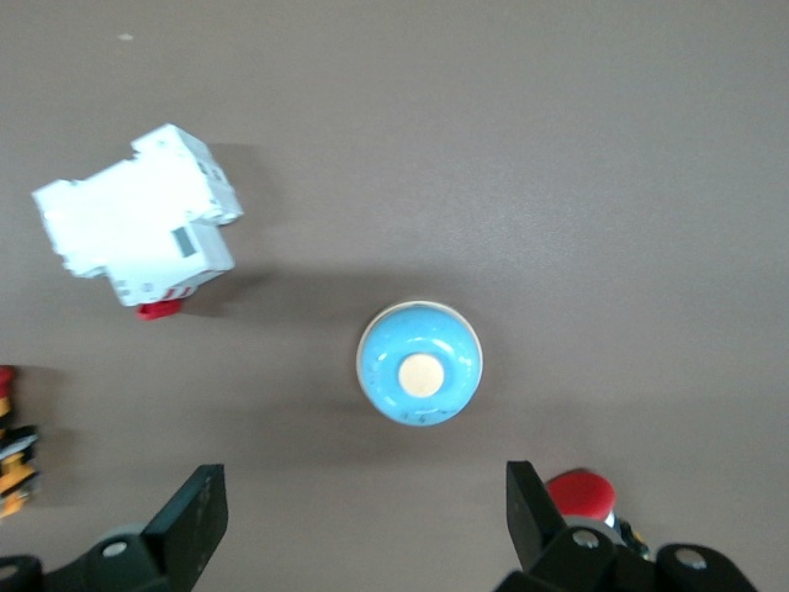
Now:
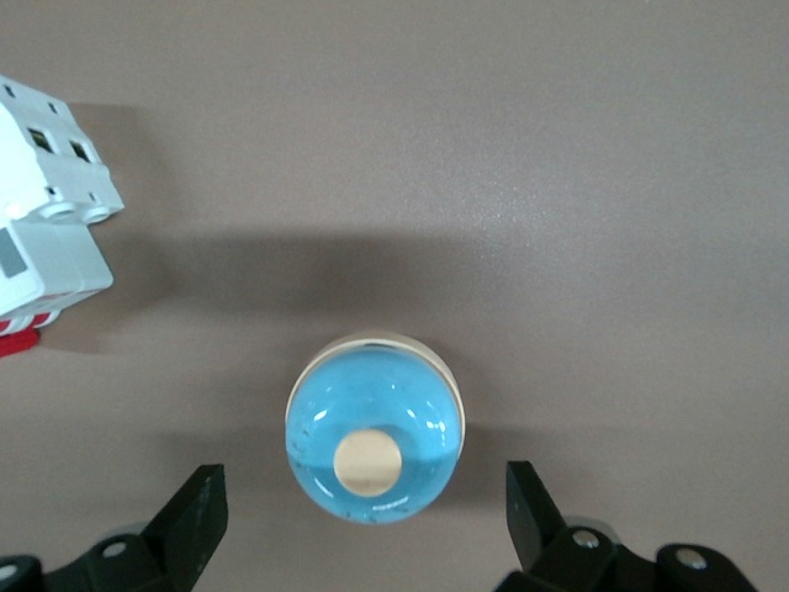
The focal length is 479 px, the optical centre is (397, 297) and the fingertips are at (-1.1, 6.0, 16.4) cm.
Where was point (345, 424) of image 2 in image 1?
[404, 352]
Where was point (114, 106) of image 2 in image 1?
[238, 145]
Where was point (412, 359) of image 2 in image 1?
[449, 314]
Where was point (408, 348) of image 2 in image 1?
[445, 308]
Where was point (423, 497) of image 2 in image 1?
[456, 403]
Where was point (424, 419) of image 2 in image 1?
[458, 354]
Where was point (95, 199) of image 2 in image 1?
[228, 207]
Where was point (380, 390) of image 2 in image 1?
[428, 330]
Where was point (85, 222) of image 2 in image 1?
[218, 224]
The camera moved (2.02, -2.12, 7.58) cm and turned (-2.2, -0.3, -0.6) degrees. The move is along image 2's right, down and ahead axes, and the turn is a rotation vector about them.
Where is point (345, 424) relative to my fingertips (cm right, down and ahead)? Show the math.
Match in image 1: (404, 352)
Lens distortion: small
Without the rotation = (404, 352) rotated by (2.2, 0.3, 0.6) degrees = (406, 334)
Disparity in y = 334 − 424 = -90 px
Pixels from centre = 334 − 297 = 37 px
Depth = (focal length × move down − pixels from centre × move ahead) / disparity = (479 × (-2.12) − 37 × 7.58) / (-90) = (-1015.48 − 280.46) / (-90) = -1295.94 / (-90) = 14.4 cm
Right of the camera = (x − centre x) × depth / focal length = (345 − 397) × 14.4 / 479 = -1.6 cm
Down from the camera = (y − centre y) × depth / focal length = (424 − 297) × 14.4 / 479 = 3.8 cm
From the fingertips = (right, down, depth) − fingertips = (-1.6, 3.8, 14.4) − (-1.1, 6.0, 16.4) = (-0.5, -2.2, -2.0) cm
Is that point where the fingertips would close? no
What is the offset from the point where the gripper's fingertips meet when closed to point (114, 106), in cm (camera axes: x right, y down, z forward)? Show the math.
Match in image 1: (238, 145)
Lens distortion: small
Without the rotation = (238, 145) rotated by (2.2, 0.3, 0.6) degrees = (240, 123)
Disparity in x = 240 − 114 = 126 px
Pixels from centre = 240 − 397 = -157 px
Depth = (focal length × move right − pixels from centre × move ahead) / disparity = (479 × 2.02 − (-157) × 7.58) / 126 = (967.58 − (-1190.06)) / 126 = 2157.64 / 126 = 17.1 cm
Right of the camera = (x − centre x) × depth / focal length = (114 − 397) × 17.1 / 479 = -10.1 cm
Down from the camera = (y − centre y) × depth / focal length = (106 − 297) × 17.1 / 479 = -6.8 cm
From the fingertips = (right, down, depth) − fingertips = (-10.1, -6.8, 17.1) − (-1.1, 6.0, 16.4) = (-9.0, -12.8, 0.7) cm
Is that point where the fingertips would close? no
